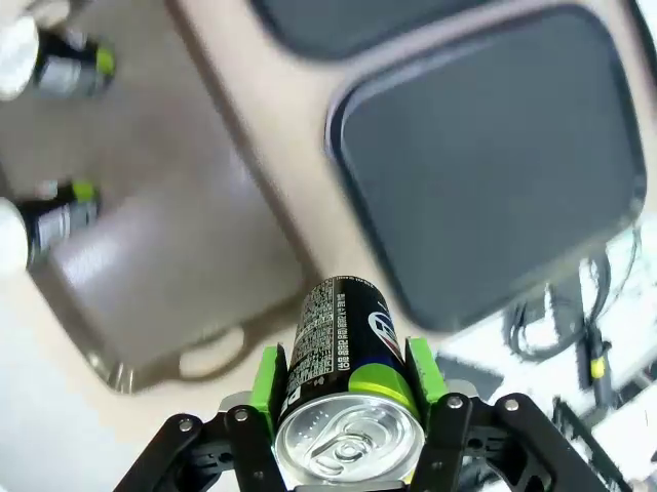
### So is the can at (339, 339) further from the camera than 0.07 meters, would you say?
yep

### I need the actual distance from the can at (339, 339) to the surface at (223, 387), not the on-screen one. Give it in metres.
0.321 meters

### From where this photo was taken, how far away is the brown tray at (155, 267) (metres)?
0.334 meters

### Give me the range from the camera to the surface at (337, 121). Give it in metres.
0.302 meters

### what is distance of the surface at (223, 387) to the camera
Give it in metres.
0.396 meters

